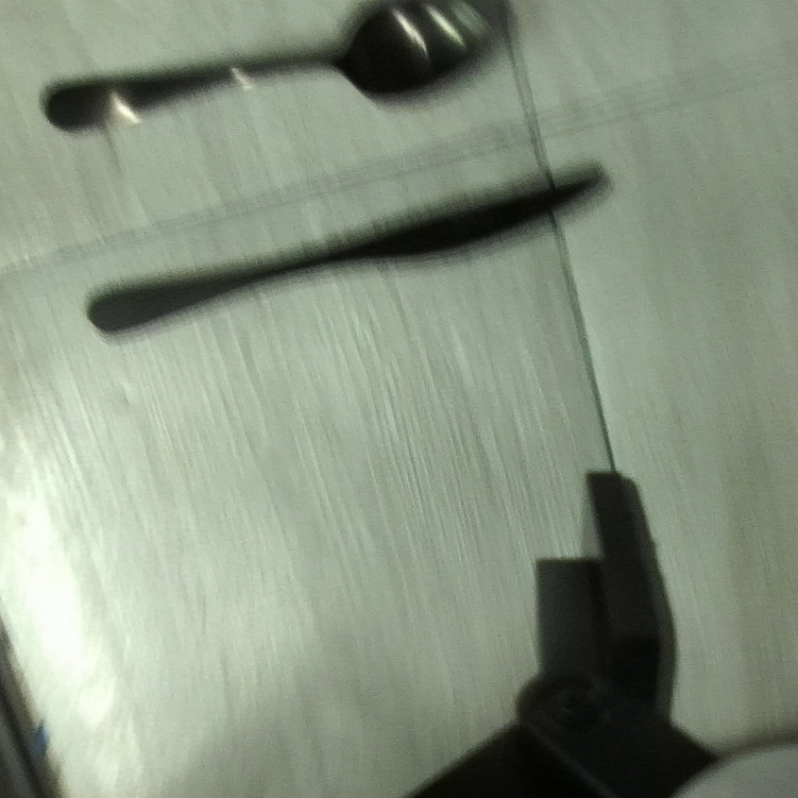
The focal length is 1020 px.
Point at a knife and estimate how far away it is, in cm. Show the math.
Pixel: (130, 306)
Opposite edges: (87, 317), (591, 191)
Span in pixels = √((591 - 87)² + (317 - 191)²) = 520 px
Real span ≈ 24.7 cm
Distance = focal length × real span / span in pixels = 1020 × 24.7 / 520 = 48.5 cm
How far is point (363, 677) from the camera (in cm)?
54.4
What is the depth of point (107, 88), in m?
0.46
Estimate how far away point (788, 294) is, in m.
0.48
